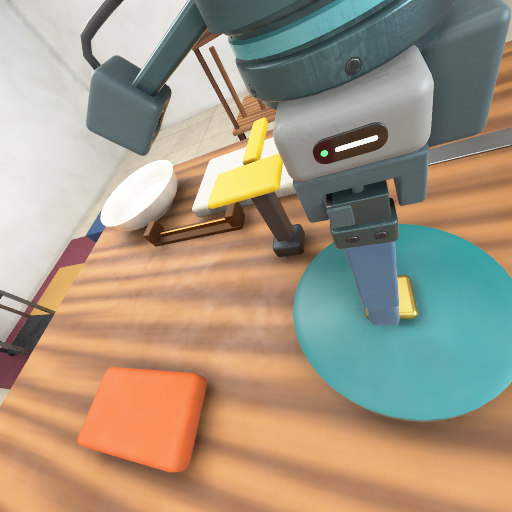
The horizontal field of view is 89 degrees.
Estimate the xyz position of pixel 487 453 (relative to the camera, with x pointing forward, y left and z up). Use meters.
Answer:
(0.166, -0.148, -0.126)

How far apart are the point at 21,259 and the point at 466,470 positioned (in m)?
3.43

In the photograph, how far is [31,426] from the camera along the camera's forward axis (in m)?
0.35

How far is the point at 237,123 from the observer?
5.074 feet

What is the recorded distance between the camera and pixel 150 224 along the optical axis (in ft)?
1.49

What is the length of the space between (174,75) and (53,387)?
370.3 cm

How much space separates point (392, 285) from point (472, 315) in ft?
0.34

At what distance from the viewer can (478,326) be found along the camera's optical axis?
17.1 centimetres

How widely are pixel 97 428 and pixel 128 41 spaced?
3.90m

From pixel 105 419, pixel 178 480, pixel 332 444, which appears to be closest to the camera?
pixel 332 444

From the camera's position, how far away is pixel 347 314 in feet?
0.70

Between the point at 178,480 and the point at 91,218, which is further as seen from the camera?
the point at 91,218

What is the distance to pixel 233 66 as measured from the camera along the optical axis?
2.97 m

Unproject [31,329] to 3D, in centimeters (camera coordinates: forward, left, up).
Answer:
(213.7, 184.8, -60.5)

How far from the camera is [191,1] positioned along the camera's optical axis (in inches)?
2.94

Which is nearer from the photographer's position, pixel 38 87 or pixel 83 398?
pixel 83 398

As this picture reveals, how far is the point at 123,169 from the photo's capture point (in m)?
3.55

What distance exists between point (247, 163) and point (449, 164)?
0.770 ft

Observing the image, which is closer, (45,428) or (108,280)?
(45,428)

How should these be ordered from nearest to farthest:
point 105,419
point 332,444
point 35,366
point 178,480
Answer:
point 332,444
point 178,480
point 105,419
point 35,366

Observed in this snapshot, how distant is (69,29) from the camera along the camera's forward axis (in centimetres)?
289.0

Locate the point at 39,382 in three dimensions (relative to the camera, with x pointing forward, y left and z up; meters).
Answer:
(0.398, 0.332, -0.194)

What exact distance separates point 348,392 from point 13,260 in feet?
10.97
